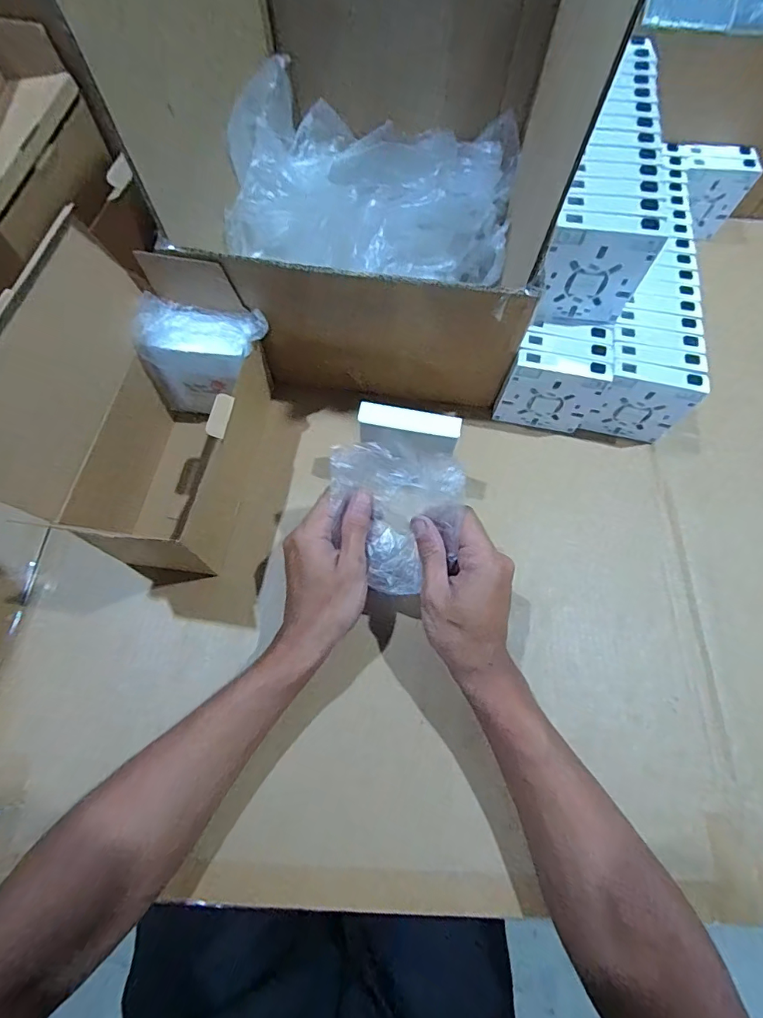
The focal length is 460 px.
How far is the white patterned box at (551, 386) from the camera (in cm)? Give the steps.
Edge pixels: (504, 384), (599, 400)
Physical span ≈ 9.4 cm
Span in the image = √((599 - 504)² + (400 - 384)²) = 96 px
Depth = focal length × physical span / span in the image = 460 × 9.4 / 96 = 45.0 cm
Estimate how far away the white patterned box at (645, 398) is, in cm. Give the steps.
Edge pixels: (580, 429), (707, 374)
Physical span ≈ 13.5 cm
Span in the image = √((707 - 580)² + (429 - 374)²) = 138 px
Depth = focal length × physical span / span in the image = 460 × 13.5 / 138 = 45.0 cm
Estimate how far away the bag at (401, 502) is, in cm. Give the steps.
Edge pixels: (394, 447), (394, 597)
Physical span ≈ 11.4 cm
Span in the image = 597 - 447 = 150 px
Depth = focal length × physical span / span in the image = 460 × 11.4 / 150 = 35.0 cm
